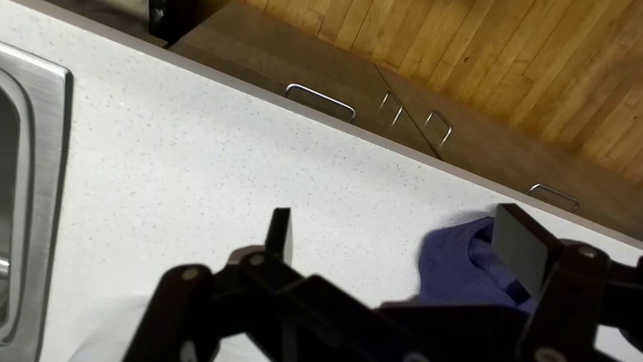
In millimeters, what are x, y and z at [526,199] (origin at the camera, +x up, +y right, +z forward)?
(-25, 272, 500)

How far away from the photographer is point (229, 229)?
1.546ft

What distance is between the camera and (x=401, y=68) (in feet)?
4.156

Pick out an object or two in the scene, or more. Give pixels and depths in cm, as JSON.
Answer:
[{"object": "crumpled dark-blue fabric cloth", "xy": [447, 268], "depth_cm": 49.0}]

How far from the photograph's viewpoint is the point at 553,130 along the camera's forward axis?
56.38 inches

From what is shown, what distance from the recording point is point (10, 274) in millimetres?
481

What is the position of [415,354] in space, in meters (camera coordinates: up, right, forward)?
(-0.032, 0.018, 0.070)

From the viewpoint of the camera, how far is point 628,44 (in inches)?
50.53

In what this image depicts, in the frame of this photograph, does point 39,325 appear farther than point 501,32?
No

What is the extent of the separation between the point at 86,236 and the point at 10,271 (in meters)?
0.114

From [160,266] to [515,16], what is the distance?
1263mm

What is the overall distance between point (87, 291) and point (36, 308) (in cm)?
7.9

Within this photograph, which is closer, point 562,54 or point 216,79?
point 216,79

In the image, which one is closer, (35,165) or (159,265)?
(35,165)

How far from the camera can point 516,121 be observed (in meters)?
1.401

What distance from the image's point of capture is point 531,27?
122.8 centimetres

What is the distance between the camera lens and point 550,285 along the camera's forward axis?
0.306 ft

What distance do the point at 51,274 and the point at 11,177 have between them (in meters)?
0.142
